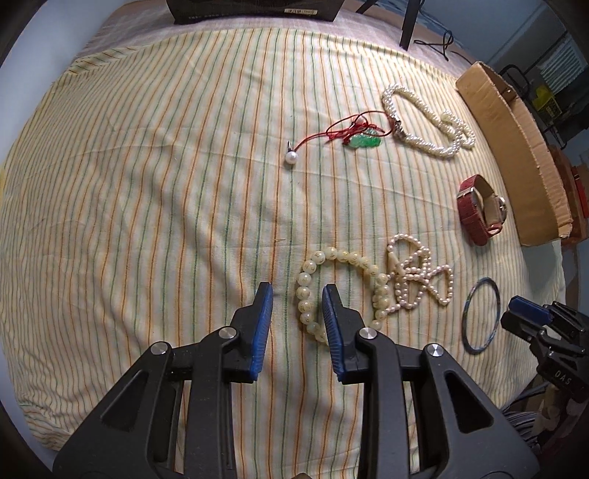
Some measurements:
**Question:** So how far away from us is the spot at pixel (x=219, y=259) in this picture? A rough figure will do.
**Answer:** Somewhere near 12 cm.

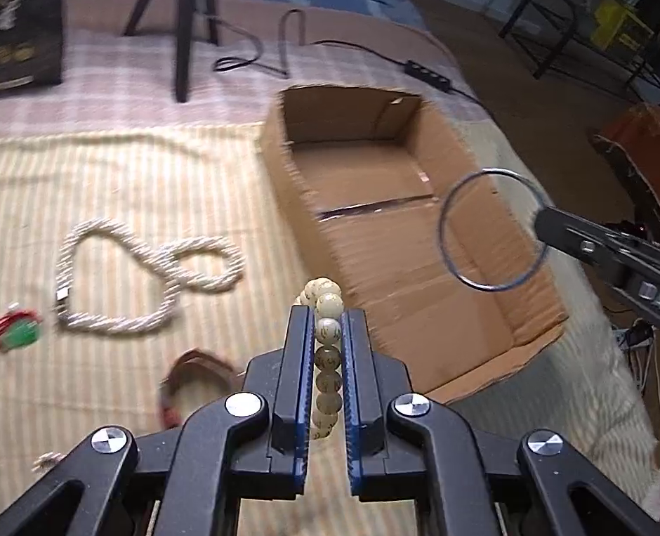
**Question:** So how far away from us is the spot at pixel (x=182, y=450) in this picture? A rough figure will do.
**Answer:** Somewhere near 7 cm.

